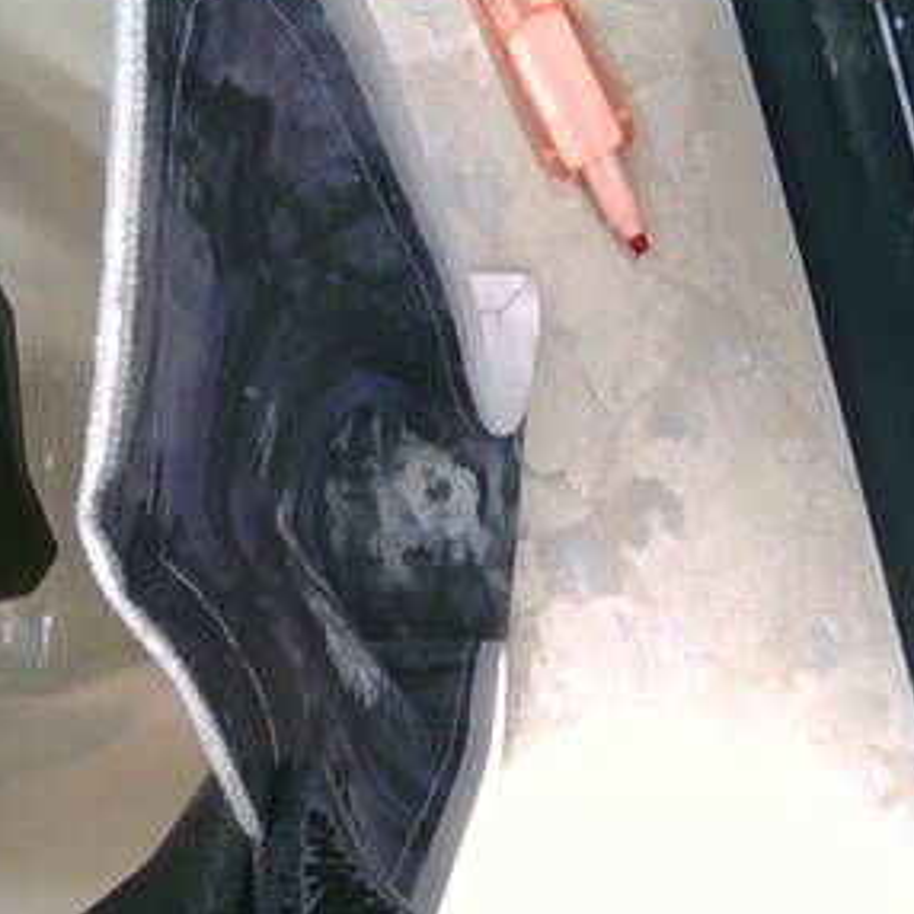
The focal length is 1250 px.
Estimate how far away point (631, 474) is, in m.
0.384
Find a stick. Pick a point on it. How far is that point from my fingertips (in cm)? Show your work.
Where the fingertips would meet: at (273, 785), depth: about 14.8 cm
Stick: at (557, 71), depth: about 36.9 cm
Forward = object depth - fingertip depth = 36.9 - 14.8 = 22.1 cm
Right of the fingertips: about 7.2 cm
Down from the fingertips: about -17.5 cm
Distance = sqrt(forward^2 + right^2 + down^2) = sqrt(22.1^2 + 7.2^2 + (-17.5)^2) = 29.1 cm
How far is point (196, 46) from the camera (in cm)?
13.2
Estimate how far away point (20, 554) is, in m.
0.239
